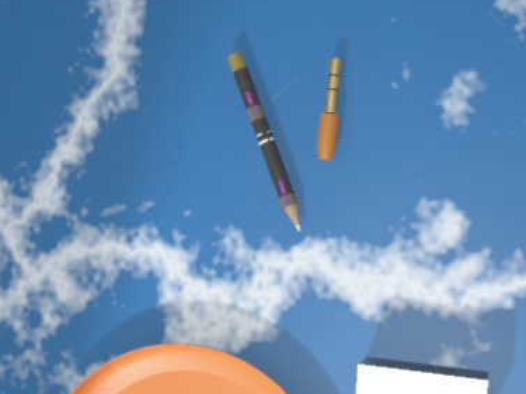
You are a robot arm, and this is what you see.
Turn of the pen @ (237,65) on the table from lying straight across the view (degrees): 69
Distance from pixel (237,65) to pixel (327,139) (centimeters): 6.5
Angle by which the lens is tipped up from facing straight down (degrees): 17
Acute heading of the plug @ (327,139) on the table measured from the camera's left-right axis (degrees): 83
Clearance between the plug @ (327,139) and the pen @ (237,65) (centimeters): 1.9
